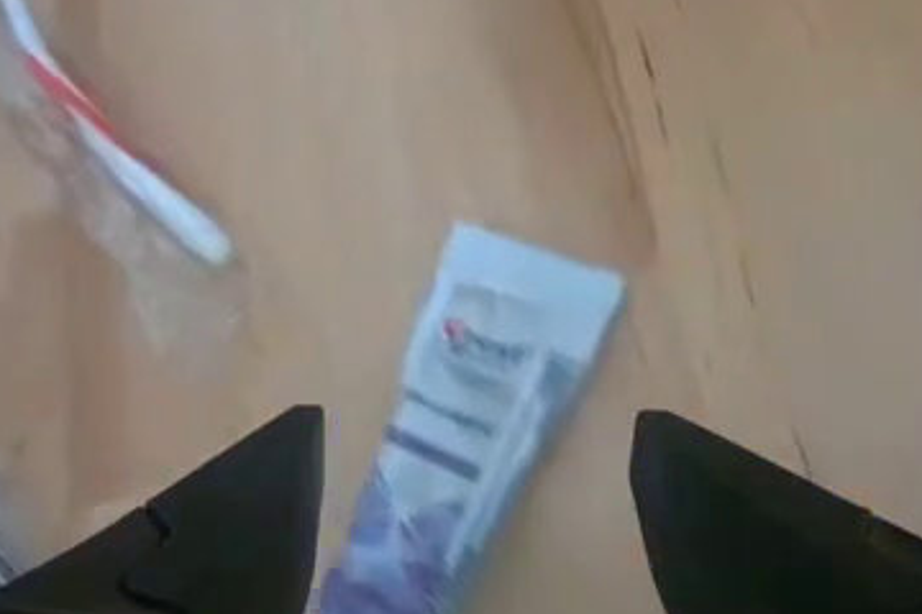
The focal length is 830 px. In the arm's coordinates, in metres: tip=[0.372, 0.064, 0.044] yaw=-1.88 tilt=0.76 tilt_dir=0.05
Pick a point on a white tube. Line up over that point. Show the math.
White tube: at (449, 446)
Spot straight below the gripper: (562, 487)
Offset right in the image: about -0.018 m
Offset up in the image: about 0.007 m
Image right, in the arm's axes = (cos(yaw), sin(yaw)) = (cos(-1.88), sin(-1.88)) = (-0.304, -0.953)
Image up, in the arm's axes = (-sin(yaw), cos(yaw)) = (0.953, -0.304)
Move = offset right * image right + offset up * image up = -0.018 * (-0.304, -0.953) + 0.007 * (0.953, -0.304) = (0.012, 0.015) m
Target = tip + move = (0.372, 0.064) + (0.012, 0.015) = (0.384, 0.079) m
Length of the move = sqrt(0.012^2 + 0.015^2) = 0.019 m
Lined up before the move (within 0.02 m)? 0.019 < 0.02, so yes
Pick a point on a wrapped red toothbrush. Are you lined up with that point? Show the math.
Wrapped red toothbrush: at (67, 88)
Spot straight below the gripper: (562, 487)
Offset right in the image: about -0.119 m
Offset up in the image: about 0.103 m
Image right, in the arm's axes = (cos(yaw), sin(yaw)) = (cos(-1.88), sin(-1.88)) = (-0.304, -0.953)
Image up, in the arm's axes = (-sin(yaw), cos(yaw)) = (0.953, -0.304)
Move = offset right * image right + offset up * image up = -0.119 * (-0.304, -0.953) + 0.103 * (0.953, -0.304) = (0.134, 0.082) m
Target = tip + move = (0.372, 0.064) + (0.134, 0.082) = (0.506, 0.146) m
Length of the move = sqrt(0.134^2 + 0.082^2) = 0.157 m
Lined up (within 0.02 m)? 0.157 >= 0.02, so no
